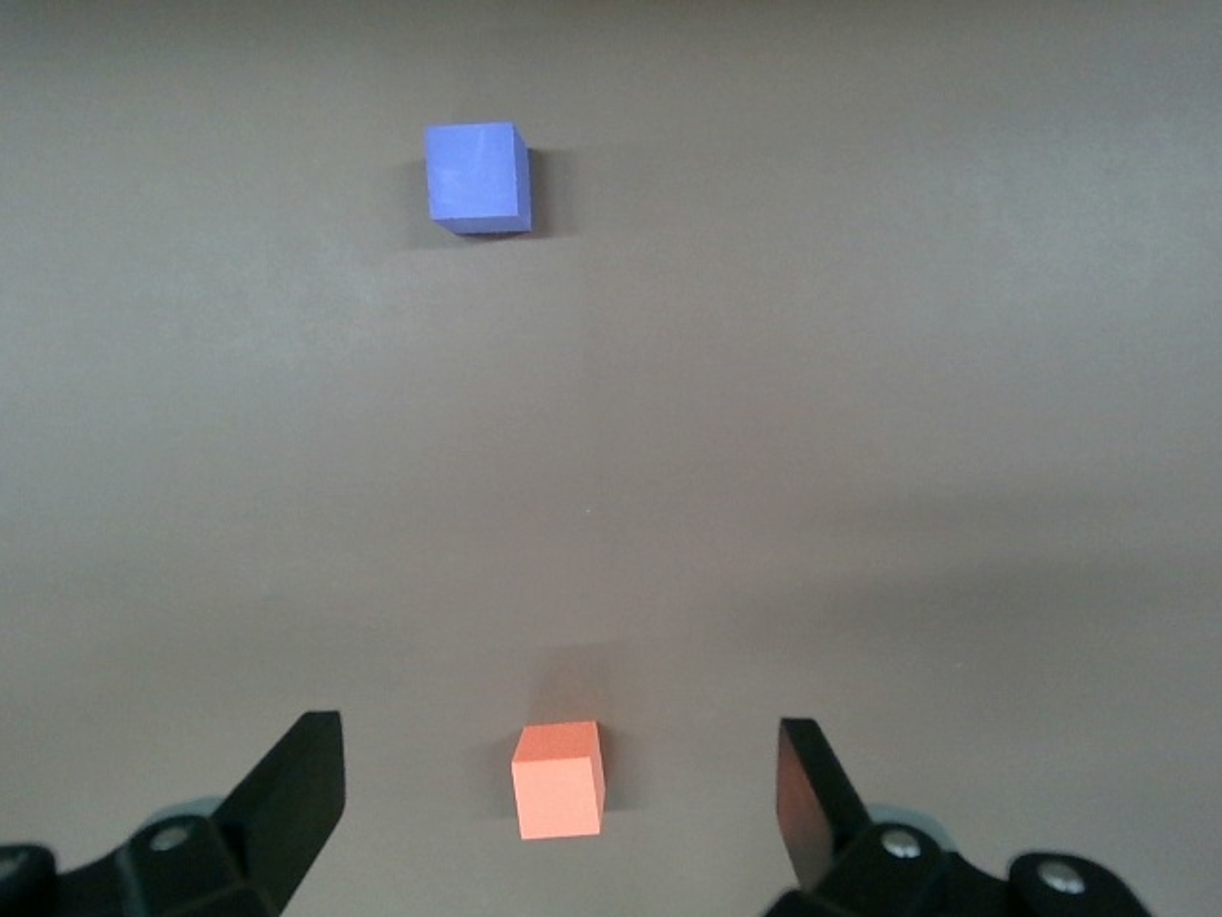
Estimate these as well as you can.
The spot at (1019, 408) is zero centimetres above the table.
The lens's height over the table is fifty-seven centimetres.
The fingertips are forty-one centimetres off the table.
